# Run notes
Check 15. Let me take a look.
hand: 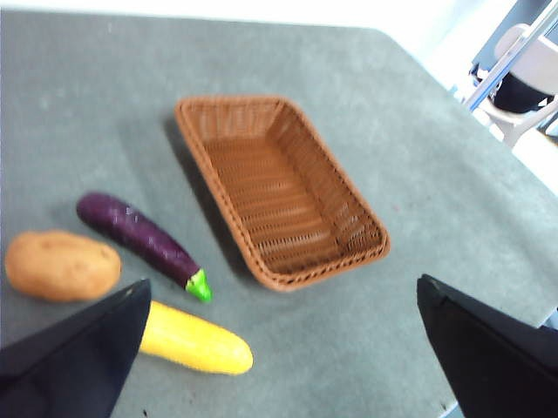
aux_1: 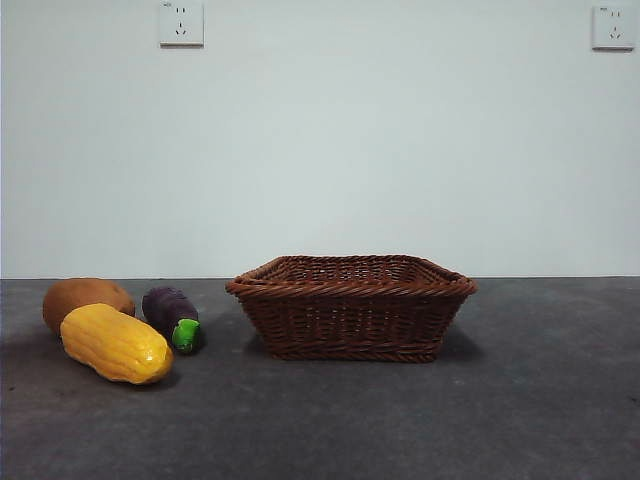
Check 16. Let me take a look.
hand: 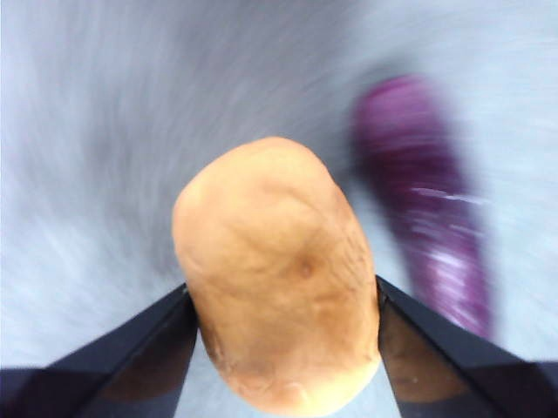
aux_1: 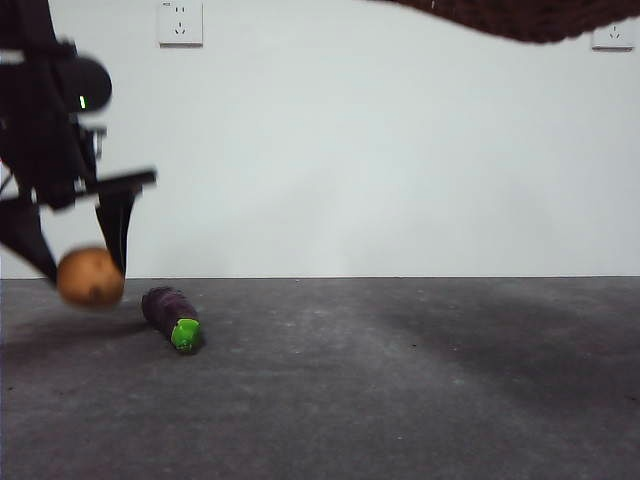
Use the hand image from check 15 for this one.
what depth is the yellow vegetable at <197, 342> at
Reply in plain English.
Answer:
Roughly 35.0 cm from the viewpoint.
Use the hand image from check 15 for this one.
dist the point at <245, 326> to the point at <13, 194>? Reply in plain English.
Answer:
Best guess: 27.9 cm.
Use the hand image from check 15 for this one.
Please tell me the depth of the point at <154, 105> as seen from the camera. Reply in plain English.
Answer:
Roughly 57.7 cm.
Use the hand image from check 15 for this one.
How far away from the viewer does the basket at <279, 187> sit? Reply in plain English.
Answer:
The camera is 56.3 cm from the basket at <279, 187>.
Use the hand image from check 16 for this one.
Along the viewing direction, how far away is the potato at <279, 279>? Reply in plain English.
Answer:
Estimated at 10.0 cm.
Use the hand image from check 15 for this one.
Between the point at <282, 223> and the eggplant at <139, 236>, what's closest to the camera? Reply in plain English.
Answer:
The eggplant at <139, 236> is the nearer one.
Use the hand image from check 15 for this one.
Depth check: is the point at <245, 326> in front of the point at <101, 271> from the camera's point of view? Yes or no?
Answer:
no
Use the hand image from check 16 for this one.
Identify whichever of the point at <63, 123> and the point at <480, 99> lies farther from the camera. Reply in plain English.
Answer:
The point at <480, 99> is further.
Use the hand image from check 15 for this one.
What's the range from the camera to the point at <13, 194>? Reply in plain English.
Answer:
I'd say 41.5 cm.
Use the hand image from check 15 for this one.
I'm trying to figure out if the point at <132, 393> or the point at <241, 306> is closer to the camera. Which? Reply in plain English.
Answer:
The point at <132, 393> is closer to the camera.
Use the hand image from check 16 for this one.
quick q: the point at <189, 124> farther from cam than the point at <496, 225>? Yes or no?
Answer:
no
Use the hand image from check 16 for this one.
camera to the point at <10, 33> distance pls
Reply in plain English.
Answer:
Somewhere near 15.0 cm.
